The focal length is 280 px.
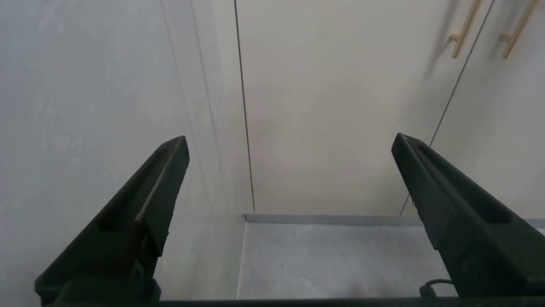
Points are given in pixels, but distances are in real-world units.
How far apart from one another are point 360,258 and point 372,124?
39.5cm

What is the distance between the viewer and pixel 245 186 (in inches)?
26.07

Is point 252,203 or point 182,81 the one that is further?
point 252,203

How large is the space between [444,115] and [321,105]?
249 mm

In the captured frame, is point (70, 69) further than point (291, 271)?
No

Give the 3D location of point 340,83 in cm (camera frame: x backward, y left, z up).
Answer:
(-49.9, -12.4, 12.6)

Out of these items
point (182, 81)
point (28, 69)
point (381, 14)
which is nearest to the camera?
point (28, 69)

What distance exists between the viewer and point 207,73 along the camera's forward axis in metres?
0.373

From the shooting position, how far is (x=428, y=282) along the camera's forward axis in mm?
688

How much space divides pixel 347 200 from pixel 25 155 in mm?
663

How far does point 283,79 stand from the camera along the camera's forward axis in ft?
1.615

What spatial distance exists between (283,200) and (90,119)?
57.7 centimetres

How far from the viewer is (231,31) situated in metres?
0.434

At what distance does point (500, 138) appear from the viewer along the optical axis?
574 millimetres

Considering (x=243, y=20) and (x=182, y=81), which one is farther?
(x=243, y=20)

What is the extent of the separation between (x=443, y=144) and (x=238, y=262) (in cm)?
54.4

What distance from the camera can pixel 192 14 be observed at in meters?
0.308

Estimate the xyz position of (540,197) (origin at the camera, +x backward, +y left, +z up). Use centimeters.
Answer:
(-68.1, -66.9, -10.8)

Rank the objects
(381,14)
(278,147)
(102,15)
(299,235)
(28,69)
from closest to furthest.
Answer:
(28,69), (102,15), (381,14), (278,147), (299,235)

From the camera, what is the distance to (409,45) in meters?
0.457

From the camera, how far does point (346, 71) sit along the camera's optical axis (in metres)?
0.484

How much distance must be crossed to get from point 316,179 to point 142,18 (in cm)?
51.6

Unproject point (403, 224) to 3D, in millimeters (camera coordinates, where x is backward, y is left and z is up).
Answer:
(-815, -390, -208)
